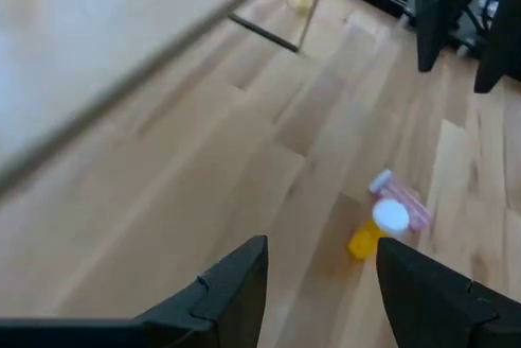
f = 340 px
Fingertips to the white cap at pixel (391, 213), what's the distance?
15 cm
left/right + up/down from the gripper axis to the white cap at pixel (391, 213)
right by 6 cm, down by 4 cm
